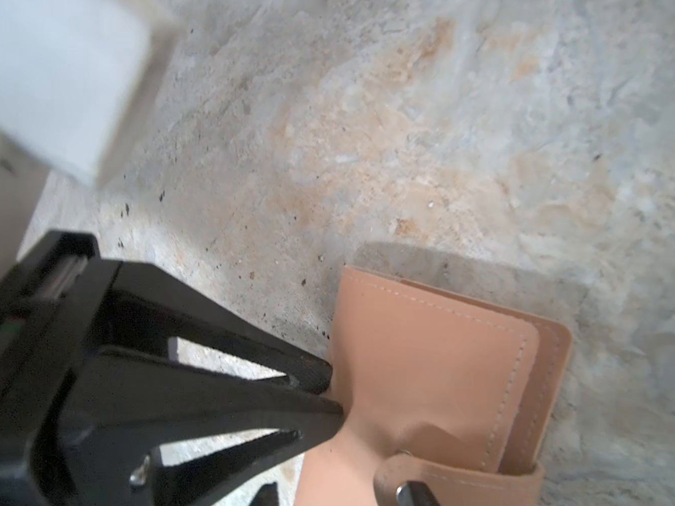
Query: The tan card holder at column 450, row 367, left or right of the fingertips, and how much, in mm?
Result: right: 33 mm
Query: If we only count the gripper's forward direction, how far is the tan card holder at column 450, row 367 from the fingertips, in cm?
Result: roughly 2.5 cm
